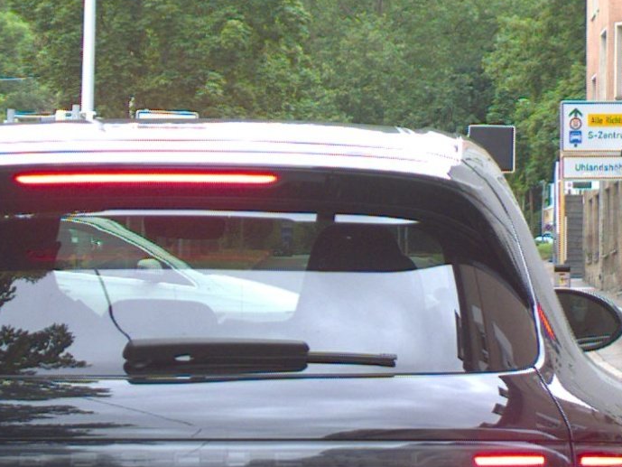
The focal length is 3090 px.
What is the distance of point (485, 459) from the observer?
16.4 feet

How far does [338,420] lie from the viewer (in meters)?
4.89

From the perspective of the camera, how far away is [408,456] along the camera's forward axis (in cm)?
489

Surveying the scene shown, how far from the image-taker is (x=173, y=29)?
61.6 m

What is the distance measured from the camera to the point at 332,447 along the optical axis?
15.9ft

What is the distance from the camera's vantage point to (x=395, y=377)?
5057mm

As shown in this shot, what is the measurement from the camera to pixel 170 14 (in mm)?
62311
